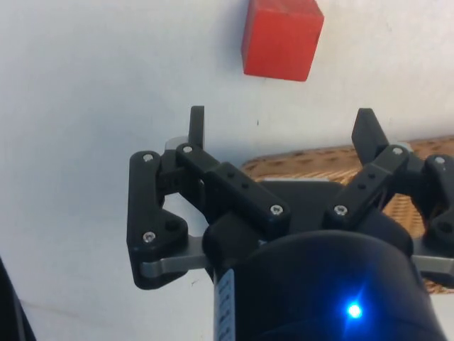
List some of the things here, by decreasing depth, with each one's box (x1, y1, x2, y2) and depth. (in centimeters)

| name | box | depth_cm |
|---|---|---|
| brown wicker basket | [243, 136, 454, 293] | 38.1 |
| red cube | [242, 0, 324, 81] | 30.4 |

